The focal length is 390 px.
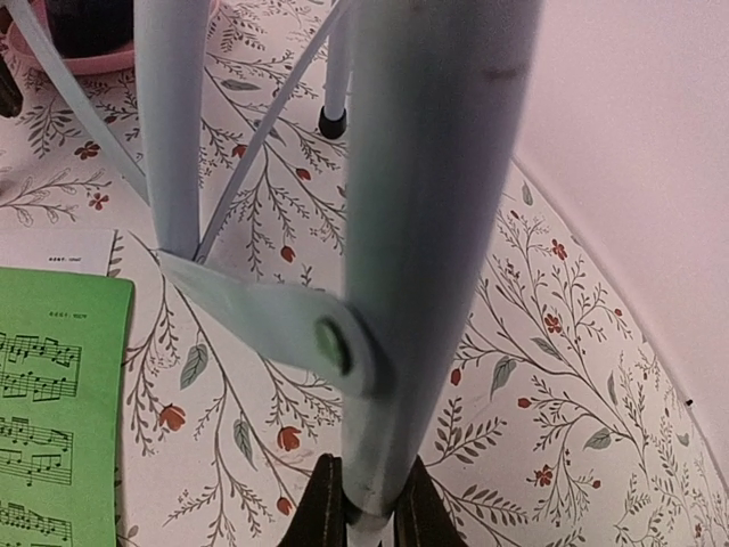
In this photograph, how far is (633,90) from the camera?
0.843 ft

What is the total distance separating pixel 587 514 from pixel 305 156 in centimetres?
29.8

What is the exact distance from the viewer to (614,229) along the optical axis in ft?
1.052

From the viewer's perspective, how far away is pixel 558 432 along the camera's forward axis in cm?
20.8

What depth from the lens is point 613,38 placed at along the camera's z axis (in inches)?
9.85

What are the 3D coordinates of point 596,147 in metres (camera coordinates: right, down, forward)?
(0.216, -0.116, 0.308)

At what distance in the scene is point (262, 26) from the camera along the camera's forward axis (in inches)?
12.50

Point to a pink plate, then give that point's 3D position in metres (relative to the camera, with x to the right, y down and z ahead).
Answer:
(100, 64), at (-0.188, -0.147, 0.204)

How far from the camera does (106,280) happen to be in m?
0.164

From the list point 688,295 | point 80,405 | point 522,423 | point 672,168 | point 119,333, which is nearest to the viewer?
point 80,405

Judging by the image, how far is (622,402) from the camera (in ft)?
0.782

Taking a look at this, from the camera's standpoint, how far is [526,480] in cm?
18.6

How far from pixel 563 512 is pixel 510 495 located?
45mm

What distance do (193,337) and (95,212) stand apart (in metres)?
0.095

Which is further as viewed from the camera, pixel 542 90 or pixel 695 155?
pixel 542 90

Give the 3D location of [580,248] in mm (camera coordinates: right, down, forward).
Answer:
(189, -20, 307)

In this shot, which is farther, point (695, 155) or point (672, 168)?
point (672, 168)

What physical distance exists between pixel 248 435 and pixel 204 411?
2.2 cm
